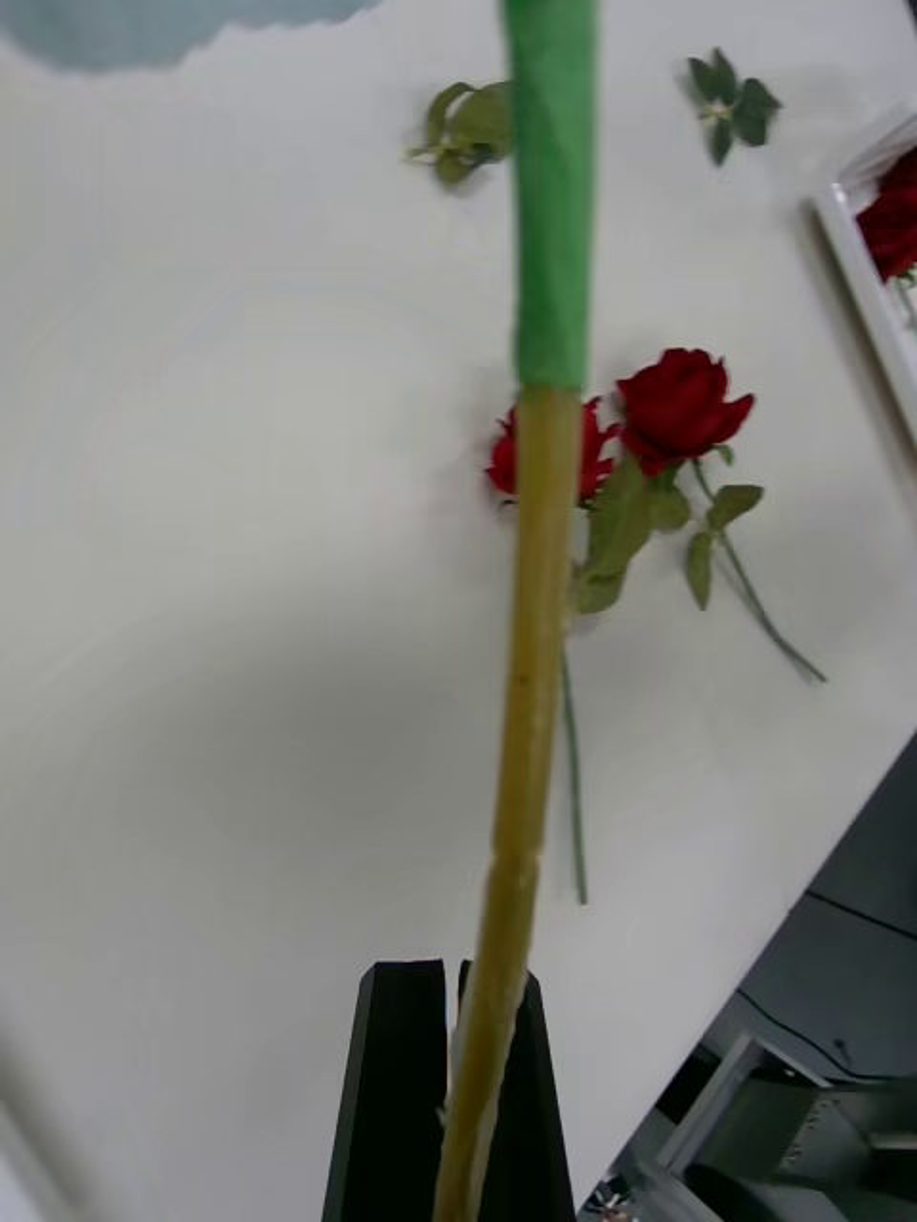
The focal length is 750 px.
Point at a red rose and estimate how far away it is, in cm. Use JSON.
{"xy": [682, 405], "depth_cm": 50.3}
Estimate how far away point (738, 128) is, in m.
0.680
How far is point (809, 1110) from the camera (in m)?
0.657
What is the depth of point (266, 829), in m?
0.368
